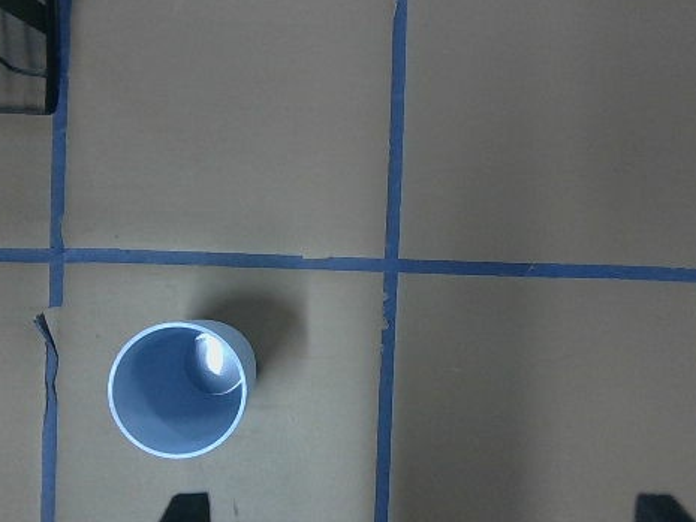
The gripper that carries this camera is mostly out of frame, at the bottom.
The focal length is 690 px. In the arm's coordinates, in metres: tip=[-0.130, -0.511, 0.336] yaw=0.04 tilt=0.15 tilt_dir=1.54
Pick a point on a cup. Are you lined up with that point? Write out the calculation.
Cup: at (184, 374)
Where the gripper would land: (381, 358)
Offset right in the image: about -0.140 m
Offset up in the image: about -0.008 m
Image right, in the arm's axes = (cos(yaw), sin(yaw)) = (cos(0.04), sin(0.04)) = (0.999, 0.040)
Image up, in the arm's axes = (-sin(yaw), cos(yaw)) = (-0.040, 0.999)
Move = offset right * image right + offset up * image up = -0.140 * (0.999, 0.040) + (-0.008) * (-0.040, 0.999) = (-0.140, -0.014) m
Target = tip + move = (-0.130, -0.511) + (-0.140, -0.014) = (-0.270, -0.525) m
Distance to move = sqrt((-0.140)^2 + (-0.014)^2) = 0.141 m
Lined up (within 0.02 m)? 0.141 >= 0.02, so no
